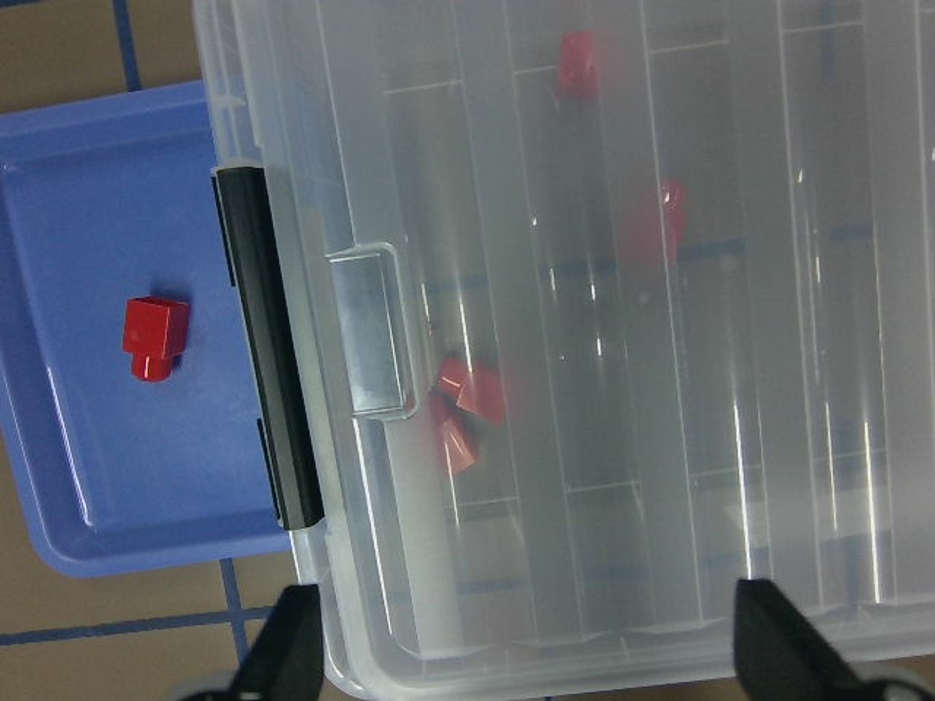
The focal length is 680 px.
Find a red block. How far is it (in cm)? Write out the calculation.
Location: (152, 336)
Opposite edges: (153, 382), (157, 297)
Span in the image = sqrt((157 - 153)^2 + (382 - 297)^2) = 85 px
True span: about 6.0 cm
Depth = focal length * true span / span in the image = 680 * 6.0 / 85 = 48.0 cm
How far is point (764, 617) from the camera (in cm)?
12.9
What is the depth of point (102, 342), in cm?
49.8
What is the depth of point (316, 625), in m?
0.14
